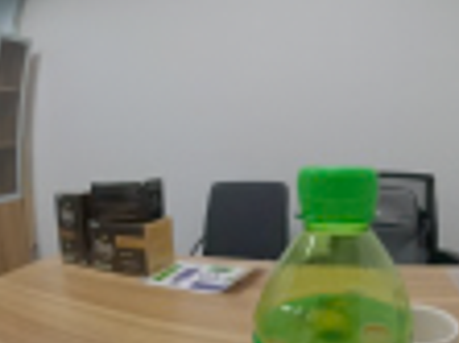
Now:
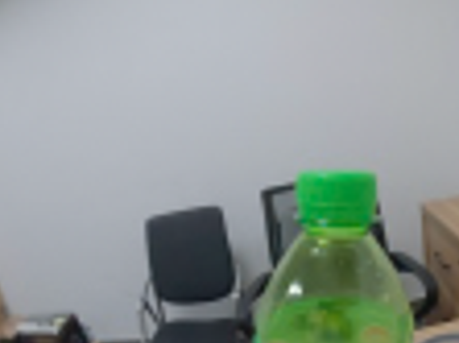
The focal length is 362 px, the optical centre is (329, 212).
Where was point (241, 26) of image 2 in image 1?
[334, 30]
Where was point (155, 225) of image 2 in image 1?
[218, 189]
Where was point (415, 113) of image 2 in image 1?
out of view
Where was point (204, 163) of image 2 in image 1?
[278, 144]
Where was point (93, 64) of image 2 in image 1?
[190, 35]
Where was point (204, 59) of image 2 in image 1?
[296, 52]
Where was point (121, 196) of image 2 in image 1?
[191, 160]
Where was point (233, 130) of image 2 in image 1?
[311, 119]
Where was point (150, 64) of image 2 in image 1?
[245, 46]
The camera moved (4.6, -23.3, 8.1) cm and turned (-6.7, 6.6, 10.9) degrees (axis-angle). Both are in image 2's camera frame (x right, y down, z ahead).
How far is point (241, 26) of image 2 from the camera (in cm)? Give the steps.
In image 1: (334, 30)
Lens distortion: too large to triangulate
Estimated depth ≈ 142.1 cm
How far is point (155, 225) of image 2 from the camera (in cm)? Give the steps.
In image 1: (218, 189)
Lens distortion: too large to triangulate
Estimated depth ≈ 139.4 cm
